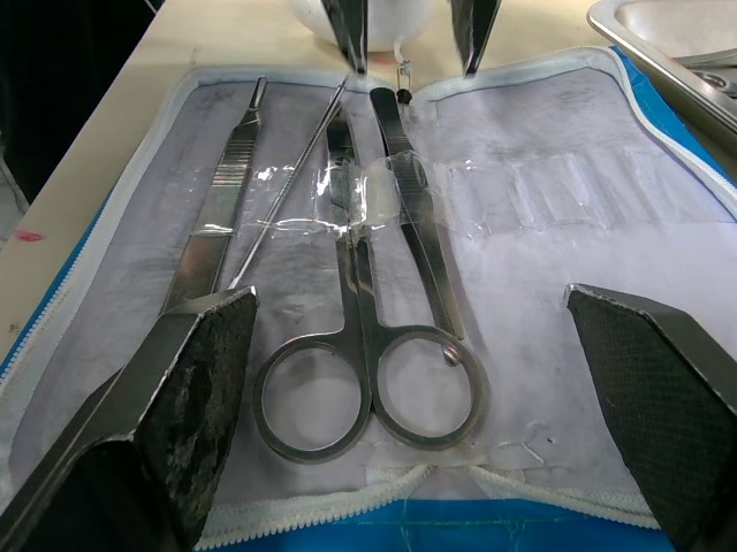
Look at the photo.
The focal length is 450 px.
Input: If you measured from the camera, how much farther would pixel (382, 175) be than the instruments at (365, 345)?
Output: Approx. 0.03 m.
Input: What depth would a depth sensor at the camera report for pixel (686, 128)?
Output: Approx. 0.15 m.
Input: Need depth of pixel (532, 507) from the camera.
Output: Approx. 0.08 m.
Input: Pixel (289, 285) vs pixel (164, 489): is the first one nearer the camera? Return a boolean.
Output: False
